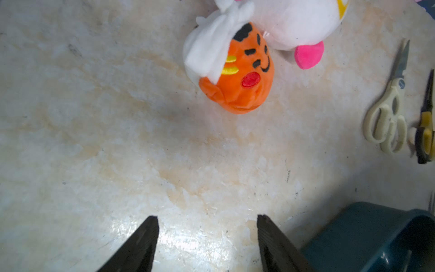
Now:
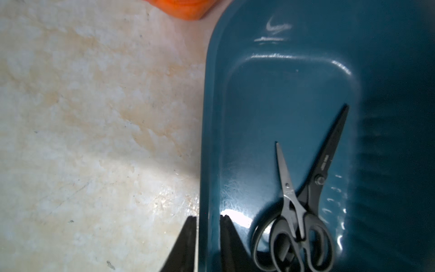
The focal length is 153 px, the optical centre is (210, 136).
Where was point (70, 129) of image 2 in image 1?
[104, 183]
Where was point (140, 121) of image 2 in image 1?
[176, 180]
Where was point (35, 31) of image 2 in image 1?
[87, 85]
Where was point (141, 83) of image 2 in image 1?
[182, 147]
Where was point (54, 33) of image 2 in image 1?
[107, 91]
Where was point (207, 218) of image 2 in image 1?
moved
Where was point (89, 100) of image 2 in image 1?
[130, 157]
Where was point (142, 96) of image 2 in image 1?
[181, 159]
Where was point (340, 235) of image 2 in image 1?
out of view
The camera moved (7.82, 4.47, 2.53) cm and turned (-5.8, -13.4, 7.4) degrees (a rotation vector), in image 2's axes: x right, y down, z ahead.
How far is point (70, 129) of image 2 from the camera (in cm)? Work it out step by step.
Same point in image 1: (104, 183)
Lens distortion: small
Corrected for the turn = (104, 183) rotated by (5.8, 13.4, -7.4) degrees = (157, 171)
Shift in x = 157 - 70 = 87 px
Pixels from centre = 157 - 210 = -53 px
Depth = (focal length * move right - pixels from centre * move ahead) / shift = (153 * 7.82 - (-53) * 2.53) / 87 = (1196.46 - (-134.09)) / 87 = 1330.55 / 87 = 15.3 cm
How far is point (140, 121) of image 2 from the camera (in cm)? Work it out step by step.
Same point in image 1: (176, 180)
Lens distortion: small
Corrected for the turn = (176, 180) rotated by (5.8, 13.4, -7.4) degrees = (217, 164)
Shift in x = 217 - 140 = 77 px
Pixels from centre = 217 - 210 = 7 px
Depth = (focal length * move right - pixels from centre * move ahead) / shift = (153 * 7.82 - 7 * 2.53) / 77 = (1196.46 - 17.71) / 77 = 1178.75 / 77 = 15.3 cm
